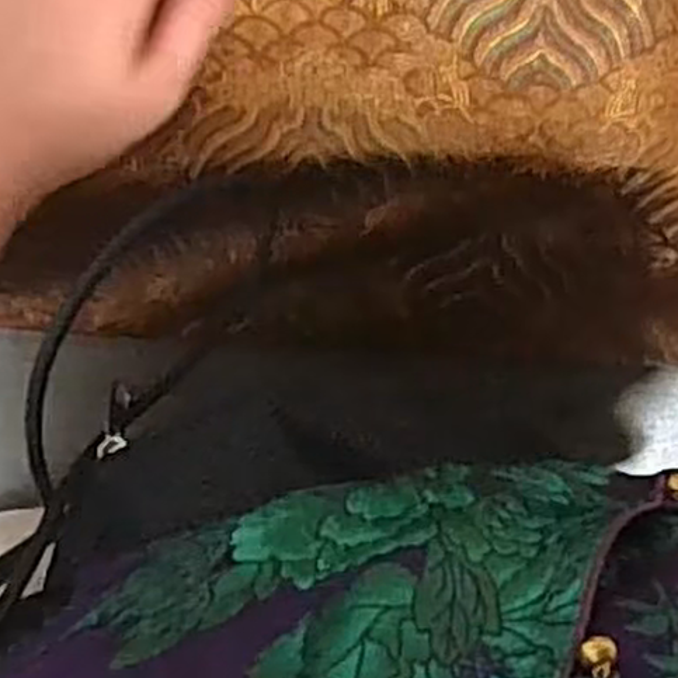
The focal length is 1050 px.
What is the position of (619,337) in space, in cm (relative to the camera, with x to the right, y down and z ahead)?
(15.0, -0.1, 54.7)

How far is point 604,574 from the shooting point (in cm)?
27.1

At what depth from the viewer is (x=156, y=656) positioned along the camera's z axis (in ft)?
0.83

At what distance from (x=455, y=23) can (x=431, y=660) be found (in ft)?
0.92

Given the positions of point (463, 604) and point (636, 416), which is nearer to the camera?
point (463, 604)

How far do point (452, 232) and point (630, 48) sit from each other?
0.11 meters

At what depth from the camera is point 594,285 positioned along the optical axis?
508 mm

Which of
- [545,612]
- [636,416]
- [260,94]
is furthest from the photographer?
[636,416]

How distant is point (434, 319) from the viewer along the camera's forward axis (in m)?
0.53

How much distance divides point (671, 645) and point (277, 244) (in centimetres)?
28.7

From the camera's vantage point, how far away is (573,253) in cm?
49.4

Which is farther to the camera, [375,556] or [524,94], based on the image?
[524,94]

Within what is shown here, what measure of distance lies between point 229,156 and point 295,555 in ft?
0.64

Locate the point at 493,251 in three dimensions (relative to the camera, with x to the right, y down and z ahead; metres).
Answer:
(0.074, -0.041, 0.498)

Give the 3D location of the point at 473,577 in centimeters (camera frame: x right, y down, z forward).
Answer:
(3.6, 6.2, 27.3)

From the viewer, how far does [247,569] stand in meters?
0.29

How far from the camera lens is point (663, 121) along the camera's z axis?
448 millimetres

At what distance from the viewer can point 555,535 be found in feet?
0.96

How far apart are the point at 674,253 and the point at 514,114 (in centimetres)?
11.4

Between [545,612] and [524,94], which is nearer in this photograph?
[545,612]

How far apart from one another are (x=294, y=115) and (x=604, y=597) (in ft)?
0.80

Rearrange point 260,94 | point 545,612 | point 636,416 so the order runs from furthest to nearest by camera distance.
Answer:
point 636,416, point 260,94, point 545,612

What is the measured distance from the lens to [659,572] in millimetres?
285
